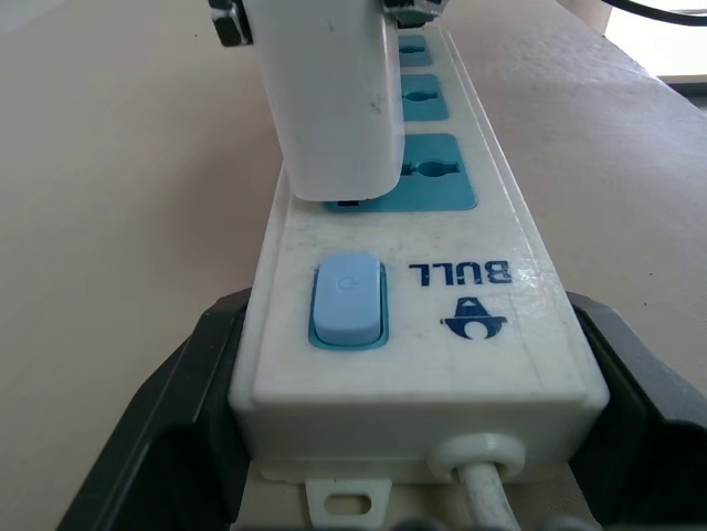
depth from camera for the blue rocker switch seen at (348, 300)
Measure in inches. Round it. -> 3
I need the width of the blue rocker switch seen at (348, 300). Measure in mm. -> 11
